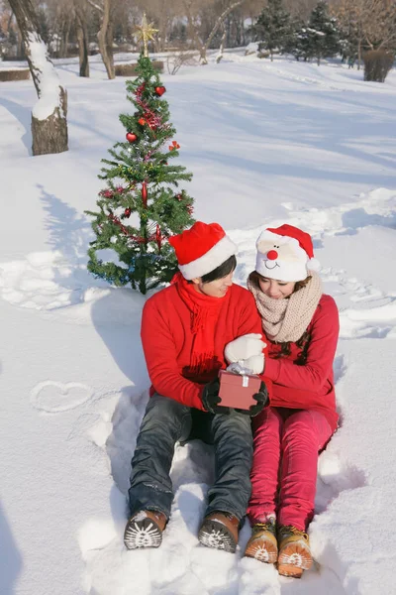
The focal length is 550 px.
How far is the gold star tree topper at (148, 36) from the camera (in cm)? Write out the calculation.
Opposite edges: (144, 12), (147, 57)
Real span ≈ 30.9 cm
Span in pixels = √((147 − 144)² + (57 − 12)²) = 45 px
Depth = focal length × real span / span in pixels = 550 × 30.9 / 45 = 377.7 cm
